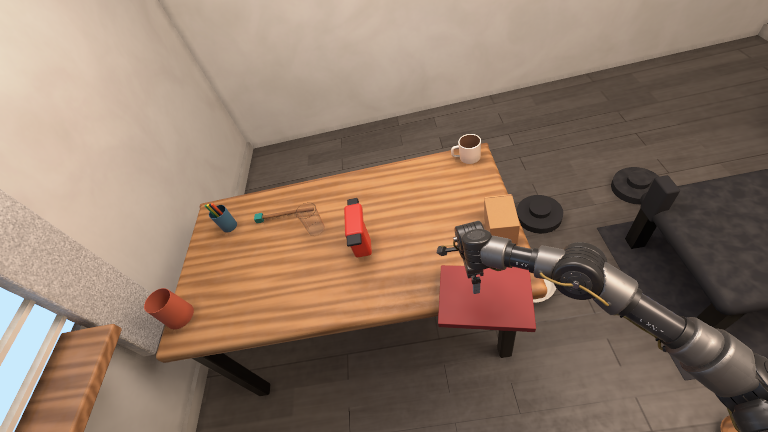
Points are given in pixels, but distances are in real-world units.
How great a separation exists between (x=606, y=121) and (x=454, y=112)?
1094 mm

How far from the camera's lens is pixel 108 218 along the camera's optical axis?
5.449 ft

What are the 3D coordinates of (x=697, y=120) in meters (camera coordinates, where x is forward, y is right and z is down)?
(2.505, 2.090, -0.637)

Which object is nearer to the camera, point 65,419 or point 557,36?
point 65,419

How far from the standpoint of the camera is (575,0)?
2.595 meters

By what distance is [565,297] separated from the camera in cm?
194.8

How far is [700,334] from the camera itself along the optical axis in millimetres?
739

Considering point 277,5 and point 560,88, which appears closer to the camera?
point 277,5

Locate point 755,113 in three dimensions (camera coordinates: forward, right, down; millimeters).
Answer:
(2444, 2417, -667)

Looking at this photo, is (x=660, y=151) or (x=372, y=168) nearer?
(x=372, y=168)

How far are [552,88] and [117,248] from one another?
3094 mm

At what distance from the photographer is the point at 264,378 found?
2.001 m

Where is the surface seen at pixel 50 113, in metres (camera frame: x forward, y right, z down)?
(1.485, -1.319, -0.405)

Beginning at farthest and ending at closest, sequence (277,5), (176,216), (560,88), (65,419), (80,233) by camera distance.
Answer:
(560,88) > (277,5) > (176,216) > (80,233) > (65,419)

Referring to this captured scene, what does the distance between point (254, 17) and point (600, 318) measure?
2727 millimetres

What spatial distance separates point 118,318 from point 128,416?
0.434m

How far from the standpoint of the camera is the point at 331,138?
10.430 ft

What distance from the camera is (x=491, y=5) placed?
257.0 centimetres

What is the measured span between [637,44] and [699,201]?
1.829 metres

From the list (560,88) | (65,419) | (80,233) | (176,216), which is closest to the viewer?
(65,419)

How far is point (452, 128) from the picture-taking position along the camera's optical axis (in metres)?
2.949

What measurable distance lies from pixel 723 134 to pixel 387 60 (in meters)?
2.267

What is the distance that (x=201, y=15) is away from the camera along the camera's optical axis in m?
2.454
